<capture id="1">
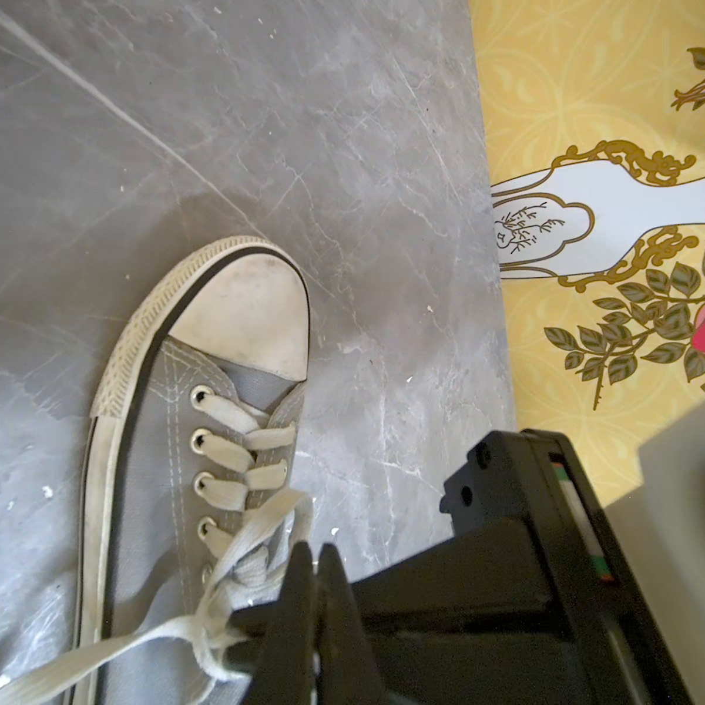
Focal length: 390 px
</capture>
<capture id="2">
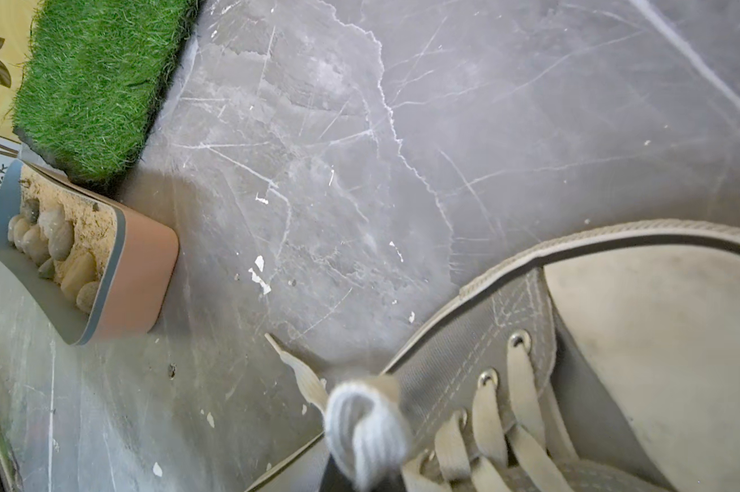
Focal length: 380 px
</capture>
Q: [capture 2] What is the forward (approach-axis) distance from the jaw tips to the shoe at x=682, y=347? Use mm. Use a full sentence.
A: Ignoring sideways offset, the shoe at x=682, y=347 is ahead of the fingertips along the approach axis by 13 millimetres.
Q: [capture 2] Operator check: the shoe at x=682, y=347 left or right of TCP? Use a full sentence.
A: For alignment with the shoe at x=682, y=347, the direction of travel is right.
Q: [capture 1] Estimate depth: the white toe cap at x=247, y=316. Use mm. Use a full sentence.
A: From the lens, the white toe cap at x=247, y=316 is about 160 millimetres away.
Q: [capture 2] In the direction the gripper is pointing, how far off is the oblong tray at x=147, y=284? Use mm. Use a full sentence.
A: Ignoring sideways offset, the oblong tray at x=147, y=284 is ahead of the fingertips along the approach axis by 160 millimetres.
